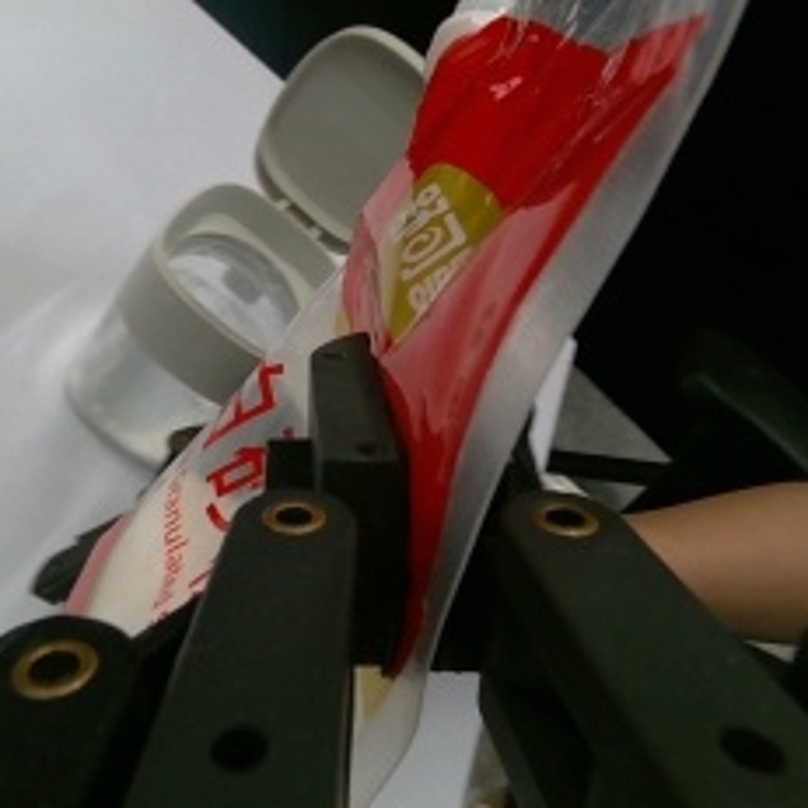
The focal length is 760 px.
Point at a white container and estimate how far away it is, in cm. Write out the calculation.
Pixel: (246, 253)
Endpoints: (102, 434), (408, 47)
Span in the image = √((408 − 102)² + (434 − 47)²) = 493 px
Real span ≈ 19.7 cm
Distance from the camera = focal length × real span / span in the image = 760 × 19.7 / 493 = 30.4 cm
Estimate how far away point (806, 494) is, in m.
0.362
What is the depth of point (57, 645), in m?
0.061
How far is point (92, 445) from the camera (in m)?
0.330
